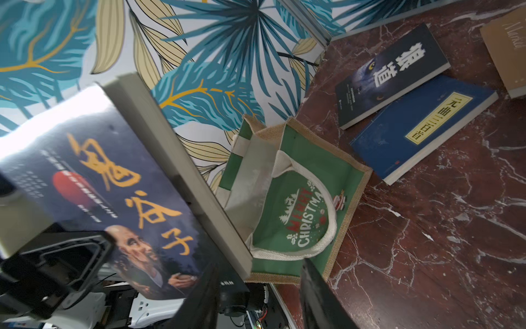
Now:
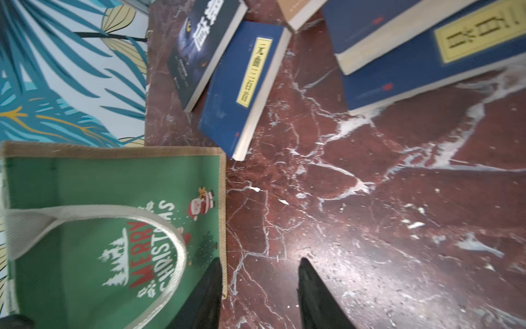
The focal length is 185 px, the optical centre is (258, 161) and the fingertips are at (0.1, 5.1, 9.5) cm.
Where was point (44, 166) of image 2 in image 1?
[293, 135]
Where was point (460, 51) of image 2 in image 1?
out of view
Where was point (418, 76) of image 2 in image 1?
out of view
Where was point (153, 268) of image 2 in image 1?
[299, 226]
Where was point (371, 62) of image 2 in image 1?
out of view
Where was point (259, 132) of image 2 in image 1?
[419, 168]
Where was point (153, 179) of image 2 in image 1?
[324, 168]
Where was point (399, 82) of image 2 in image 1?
out of view
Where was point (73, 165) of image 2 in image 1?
[300, 139]
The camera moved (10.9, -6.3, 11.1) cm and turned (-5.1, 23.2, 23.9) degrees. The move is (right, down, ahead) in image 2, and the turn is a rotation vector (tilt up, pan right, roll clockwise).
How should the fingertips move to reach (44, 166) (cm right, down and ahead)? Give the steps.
Match in image 1: (293, 135)
Lens distortion: small
Without the rotation = (293, 135) rotated by (5.1, -23.2, -23.9) degrees = (201, 121)
Disparity in x = 201 - 44 = 157 px
Pixels from centre = 201 - 258 = -57 px
Depth = (focal length * move right - pixels from centre * move ahead) / disparity = (185 * 10.9 - (-57) * 11.1) / 157 = (2016.5 - (-632.7)) / 157 = 2649.2 / 157 = 16.9 cm
Right of the camera = (x - centre x) * depth / focal length = (44 - 258) * 16.9 / 185 = -19.5 cm
Down from the camera = (y - centre y) * depth / focal length = (166 - 161) * 16.9 / 185 = 0.5 cm
From the fingertips = (right, down, depth) - fingertips = (-19.5, 0.5, 16.9) - (0.1, 5.1, 9.5) = (-19.6, -4.6, 7.4) cm
Between the fingers? no
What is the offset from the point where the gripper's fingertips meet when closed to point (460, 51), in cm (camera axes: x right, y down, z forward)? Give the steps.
Match in image 1: out of view, so can't triangulate
Depth by eye: about 15.1 cm
Right of the camera: about 16.6 cm
Down from the camera: about -8.4 cm
From the fingertips = (right, down, depth) - fingertips = (16.6, -8.4, 15.1) - (0.1, 5.1, 9.5) = (16.5, -13.5, 5.6) cm
Between the fingers? no
